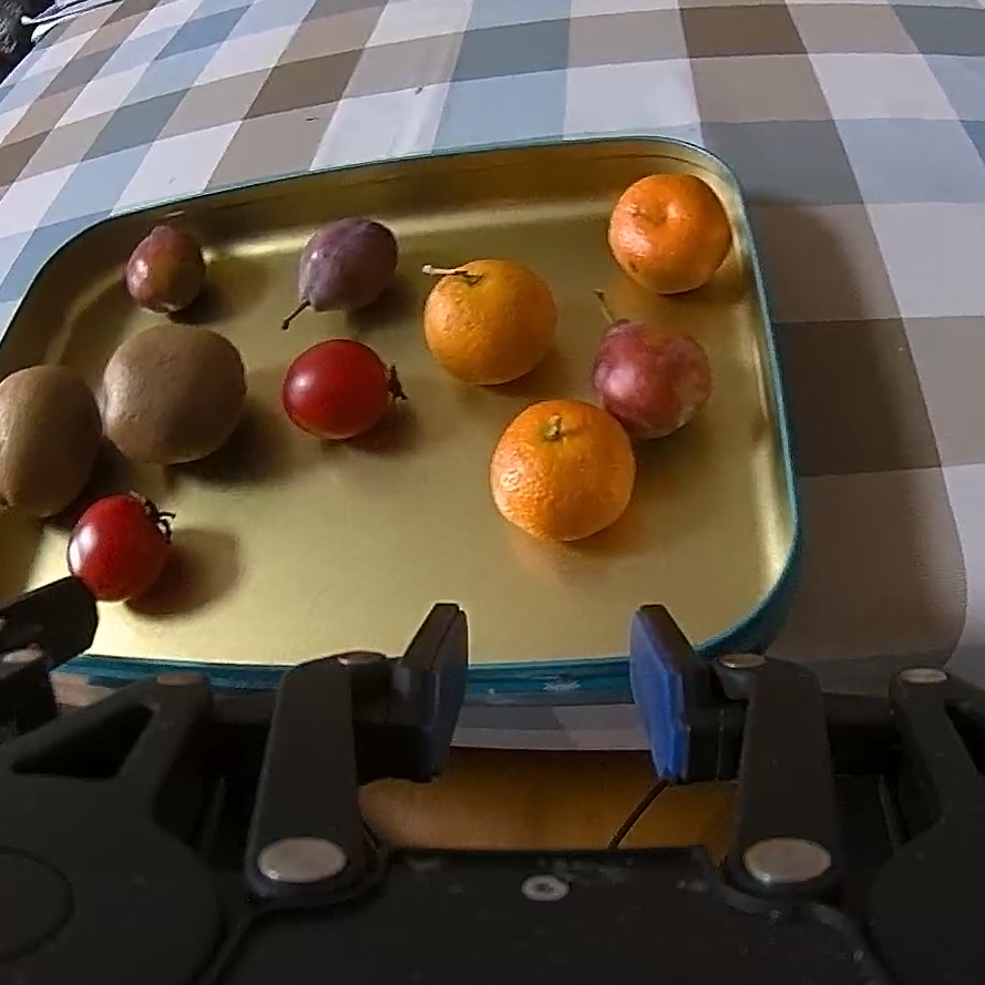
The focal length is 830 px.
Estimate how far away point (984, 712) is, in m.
0.08
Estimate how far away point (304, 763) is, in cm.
6.9
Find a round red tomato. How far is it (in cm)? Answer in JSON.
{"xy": [340, 388], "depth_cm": 26.2}
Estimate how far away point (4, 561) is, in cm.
27.4
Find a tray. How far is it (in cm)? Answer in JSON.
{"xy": [309, 547], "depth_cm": 26.0}
